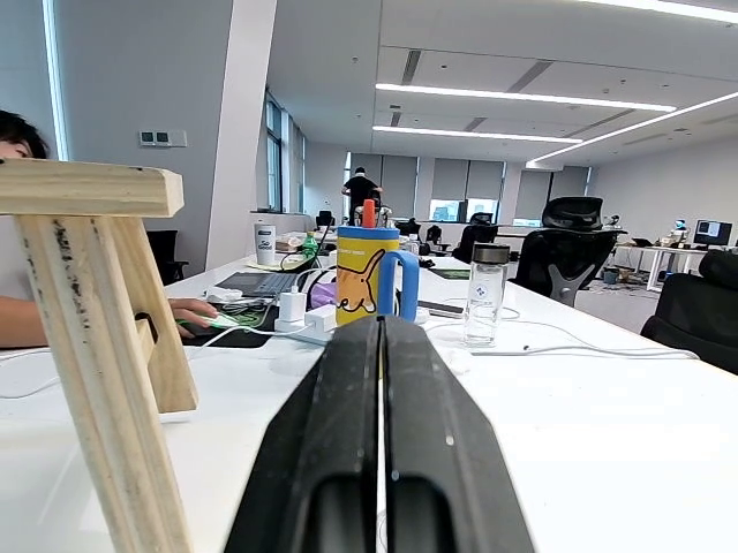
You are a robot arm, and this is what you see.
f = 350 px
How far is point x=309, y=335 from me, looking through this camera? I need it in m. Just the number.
0.603
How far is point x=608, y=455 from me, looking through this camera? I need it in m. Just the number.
0.345
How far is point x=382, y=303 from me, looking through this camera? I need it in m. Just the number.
0.444
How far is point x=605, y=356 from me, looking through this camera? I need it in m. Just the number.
0.619
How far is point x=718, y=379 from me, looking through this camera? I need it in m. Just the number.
0.539
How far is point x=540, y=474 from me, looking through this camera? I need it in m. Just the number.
0.315
